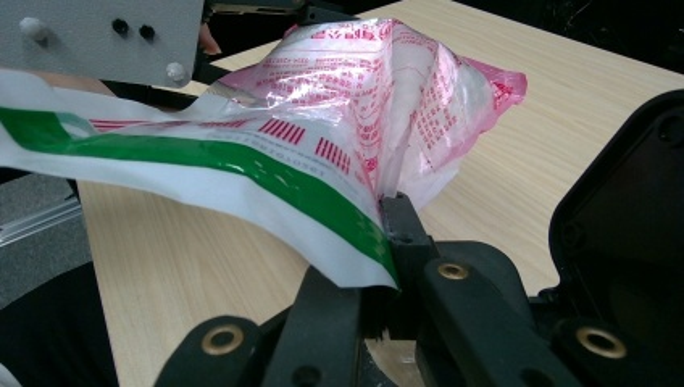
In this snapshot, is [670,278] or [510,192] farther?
[510,192]

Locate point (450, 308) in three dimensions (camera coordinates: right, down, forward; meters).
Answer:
(0.019, 0.021, 0.062)

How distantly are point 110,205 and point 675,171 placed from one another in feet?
1.171

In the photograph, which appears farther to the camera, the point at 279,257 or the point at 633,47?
the point at 633,47

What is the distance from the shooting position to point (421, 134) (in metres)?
0.149

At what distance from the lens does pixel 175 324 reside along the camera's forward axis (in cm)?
22.4

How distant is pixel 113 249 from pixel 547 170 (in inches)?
14.19

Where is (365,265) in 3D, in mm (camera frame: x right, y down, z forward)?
(5, 16, 76)

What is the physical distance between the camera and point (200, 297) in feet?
0.776

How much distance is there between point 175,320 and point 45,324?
0.510ft

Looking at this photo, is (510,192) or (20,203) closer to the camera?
(510,192)

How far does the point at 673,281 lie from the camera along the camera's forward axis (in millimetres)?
94

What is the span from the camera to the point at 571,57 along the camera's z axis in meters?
0.437

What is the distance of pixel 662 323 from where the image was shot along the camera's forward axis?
0.096 m

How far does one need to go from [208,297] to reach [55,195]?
1305 millimetres

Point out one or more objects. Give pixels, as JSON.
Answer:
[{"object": "bag", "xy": [363, 97]}]

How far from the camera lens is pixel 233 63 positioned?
18.60 inches

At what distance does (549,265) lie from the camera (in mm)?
237
